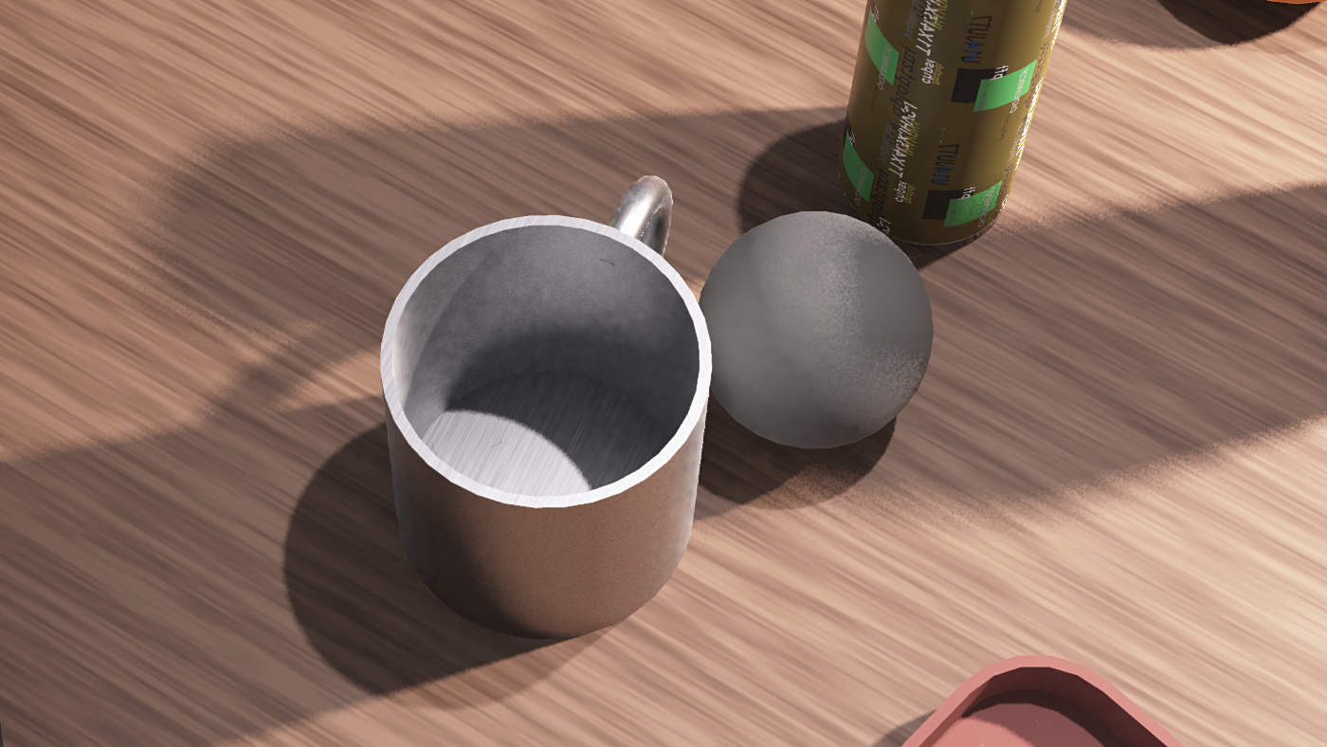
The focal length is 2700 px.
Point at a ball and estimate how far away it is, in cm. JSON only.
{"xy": [816, 330], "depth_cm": 72.5}
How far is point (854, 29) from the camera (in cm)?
84.7
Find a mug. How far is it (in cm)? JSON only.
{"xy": [548, 411], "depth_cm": 77.6}
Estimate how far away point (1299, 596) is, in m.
0.763
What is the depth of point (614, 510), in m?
0.682
